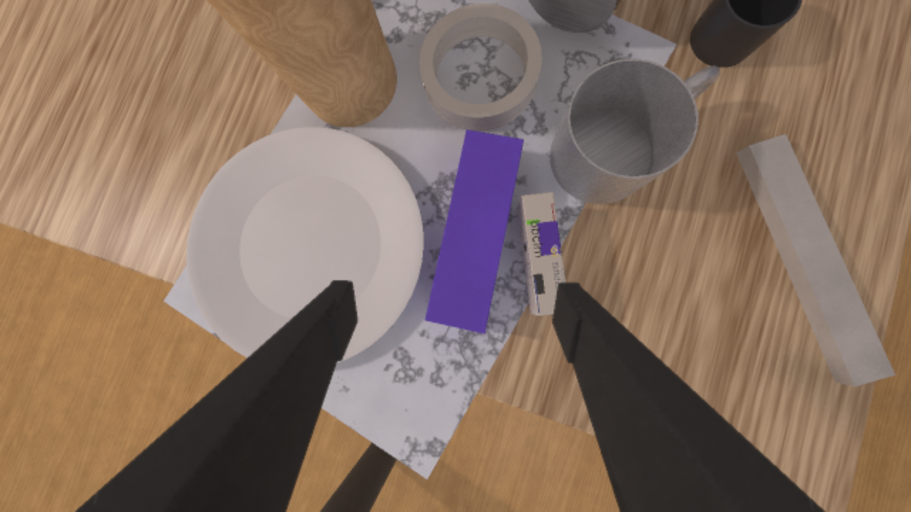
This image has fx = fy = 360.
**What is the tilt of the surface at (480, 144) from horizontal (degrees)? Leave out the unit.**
0

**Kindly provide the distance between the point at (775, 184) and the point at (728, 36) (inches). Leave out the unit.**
4.6

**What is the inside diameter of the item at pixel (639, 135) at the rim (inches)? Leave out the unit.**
3.1

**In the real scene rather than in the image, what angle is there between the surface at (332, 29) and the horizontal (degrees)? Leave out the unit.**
89

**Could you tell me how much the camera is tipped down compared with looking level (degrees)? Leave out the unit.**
82

